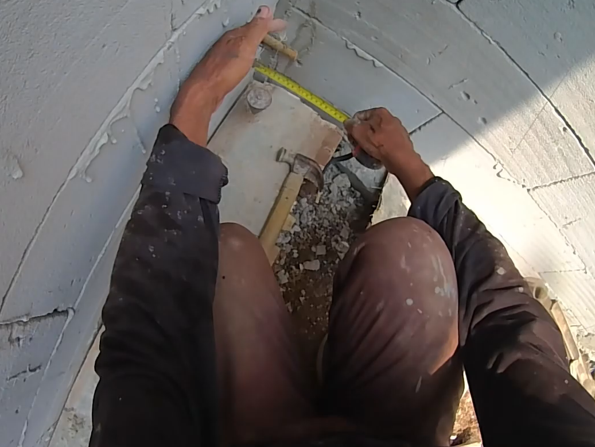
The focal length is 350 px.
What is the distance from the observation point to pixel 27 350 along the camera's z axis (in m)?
0.28

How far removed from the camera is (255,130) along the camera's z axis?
76.6 centimetres

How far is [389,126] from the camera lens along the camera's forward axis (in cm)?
49.2

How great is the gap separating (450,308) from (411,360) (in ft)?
0.23

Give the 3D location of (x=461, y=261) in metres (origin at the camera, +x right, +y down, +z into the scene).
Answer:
(0.189, 0.039, 0.374)

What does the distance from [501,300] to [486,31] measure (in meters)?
0.38

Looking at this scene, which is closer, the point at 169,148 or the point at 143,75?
the point at 143,75

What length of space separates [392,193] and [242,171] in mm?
327

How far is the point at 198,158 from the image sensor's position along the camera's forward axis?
1.052 ft

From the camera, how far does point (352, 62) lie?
0.62m

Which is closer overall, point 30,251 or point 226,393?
point 30,251

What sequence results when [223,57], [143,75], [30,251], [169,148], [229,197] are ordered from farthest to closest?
[229,197] → [223,57] → [169,148] → [143,75] → [30,251]

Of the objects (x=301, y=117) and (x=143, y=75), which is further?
(x=301, y=117)

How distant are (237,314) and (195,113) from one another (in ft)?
0.68

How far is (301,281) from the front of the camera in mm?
755

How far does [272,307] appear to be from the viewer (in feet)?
1.22

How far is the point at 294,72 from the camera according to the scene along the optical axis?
28.60 inches

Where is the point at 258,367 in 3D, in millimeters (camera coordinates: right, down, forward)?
(-38, 148, 341)

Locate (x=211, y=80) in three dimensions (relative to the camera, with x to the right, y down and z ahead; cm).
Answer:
(-8.6, -15.2, 34.3)

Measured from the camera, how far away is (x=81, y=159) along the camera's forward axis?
24.3 centimetres

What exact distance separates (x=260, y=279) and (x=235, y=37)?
0.27 metres

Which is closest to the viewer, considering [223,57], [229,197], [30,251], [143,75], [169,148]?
[30,251]

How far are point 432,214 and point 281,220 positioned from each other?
14.25 inches
